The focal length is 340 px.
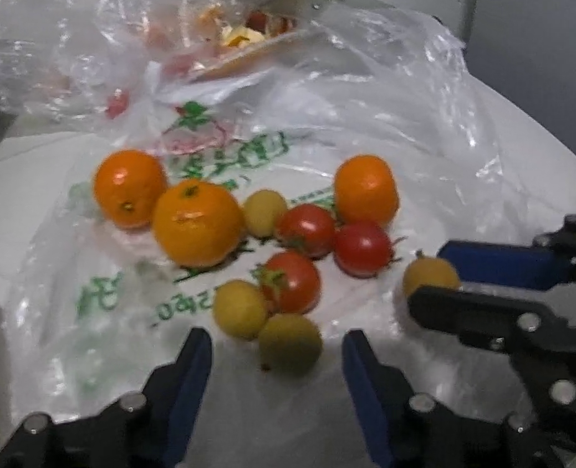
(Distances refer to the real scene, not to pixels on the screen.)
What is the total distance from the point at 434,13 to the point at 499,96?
48.3 cm

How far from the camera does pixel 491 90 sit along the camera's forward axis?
0.34m

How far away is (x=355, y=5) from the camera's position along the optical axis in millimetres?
326

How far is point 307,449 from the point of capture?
0.370ft

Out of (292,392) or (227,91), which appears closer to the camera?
(292,392)

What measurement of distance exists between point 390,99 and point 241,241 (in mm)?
141

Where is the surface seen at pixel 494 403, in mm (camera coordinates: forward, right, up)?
(119, 95, -75)

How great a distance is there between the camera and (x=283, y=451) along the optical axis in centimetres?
11.2

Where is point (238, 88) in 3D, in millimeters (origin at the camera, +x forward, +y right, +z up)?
(221, -34, 102)

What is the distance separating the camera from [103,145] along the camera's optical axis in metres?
0.21

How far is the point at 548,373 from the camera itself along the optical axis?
0.216ft

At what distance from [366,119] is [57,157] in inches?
10.50

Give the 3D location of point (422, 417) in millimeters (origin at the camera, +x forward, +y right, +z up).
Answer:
(67, 33, -43)

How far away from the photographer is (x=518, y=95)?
44.6 centimetres

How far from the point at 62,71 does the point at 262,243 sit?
0.26m

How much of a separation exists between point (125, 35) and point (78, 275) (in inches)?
8.44

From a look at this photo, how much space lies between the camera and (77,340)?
138mm

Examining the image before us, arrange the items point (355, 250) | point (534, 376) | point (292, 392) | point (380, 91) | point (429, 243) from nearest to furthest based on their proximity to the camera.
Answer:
point (534, 376), point (292, 392), point (355, 250), point (429, 243), point (380, 91)

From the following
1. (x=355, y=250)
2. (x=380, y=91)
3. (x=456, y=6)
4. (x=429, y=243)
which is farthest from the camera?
(x=456, y=6)

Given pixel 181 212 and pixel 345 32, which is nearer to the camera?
pixel 181 212

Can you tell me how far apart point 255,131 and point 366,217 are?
0.11 meters

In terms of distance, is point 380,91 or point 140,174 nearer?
point 140,174

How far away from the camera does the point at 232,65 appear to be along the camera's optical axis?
210mm
